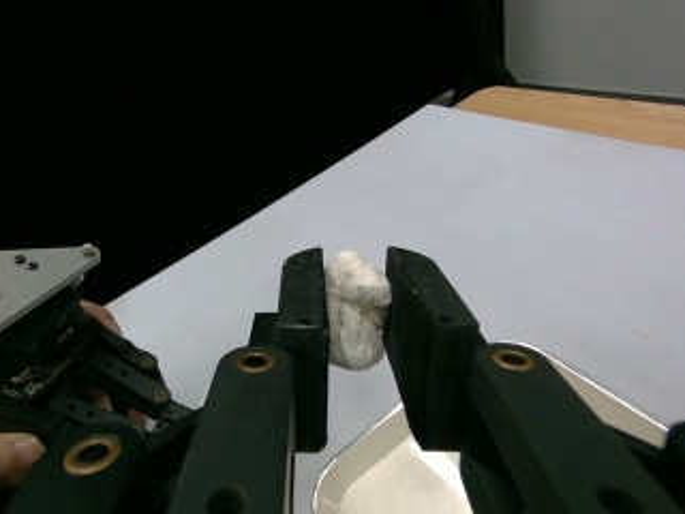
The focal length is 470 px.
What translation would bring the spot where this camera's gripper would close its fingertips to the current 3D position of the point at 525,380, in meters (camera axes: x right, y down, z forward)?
(0.023, 0.010, -0.049)

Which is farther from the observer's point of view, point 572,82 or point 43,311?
point 572,82

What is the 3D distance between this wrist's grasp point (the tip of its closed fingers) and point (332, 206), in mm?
383

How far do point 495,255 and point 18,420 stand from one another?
0.311 meters

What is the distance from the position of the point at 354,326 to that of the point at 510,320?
23.7 cm

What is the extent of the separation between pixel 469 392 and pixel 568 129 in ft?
1.543

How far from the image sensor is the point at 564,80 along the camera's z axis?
1.179 m

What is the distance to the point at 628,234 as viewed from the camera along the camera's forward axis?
1.066ft

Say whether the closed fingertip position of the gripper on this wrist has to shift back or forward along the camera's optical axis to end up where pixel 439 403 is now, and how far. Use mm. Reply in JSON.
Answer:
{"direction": "back", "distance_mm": 38}

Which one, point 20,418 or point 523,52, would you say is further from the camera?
point 523,52

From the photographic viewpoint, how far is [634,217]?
1.101ft

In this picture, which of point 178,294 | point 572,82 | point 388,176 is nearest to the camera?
point 178,294

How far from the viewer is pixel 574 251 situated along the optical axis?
32.9 centimetres

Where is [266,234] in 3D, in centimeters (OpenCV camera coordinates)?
(-8.1, -2.4, 49.3)

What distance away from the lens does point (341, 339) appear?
0.091m

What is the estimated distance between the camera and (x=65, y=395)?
0.720ft

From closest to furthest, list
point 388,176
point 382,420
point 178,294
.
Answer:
1. point 382,420
2. point 178,294
3. point 388,176

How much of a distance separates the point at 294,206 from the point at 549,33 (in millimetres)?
964

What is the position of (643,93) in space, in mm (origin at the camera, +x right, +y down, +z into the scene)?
(654, -357, 1049)

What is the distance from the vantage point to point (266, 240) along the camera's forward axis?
0.482m

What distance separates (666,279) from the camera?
288 millimetres

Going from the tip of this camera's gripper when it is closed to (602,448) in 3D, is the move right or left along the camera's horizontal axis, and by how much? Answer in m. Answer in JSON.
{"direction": "right", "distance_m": 0.027}

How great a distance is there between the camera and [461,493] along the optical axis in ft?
0.751

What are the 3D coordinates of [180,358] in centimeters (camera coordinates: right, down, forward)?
(-13.5, 8.5, 38.1)

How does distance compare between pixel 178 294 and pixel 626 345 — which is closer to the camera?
pixel 626 345

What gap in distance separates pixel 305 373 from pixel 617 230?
0.326 m

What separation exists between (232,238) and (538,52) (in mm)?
1042
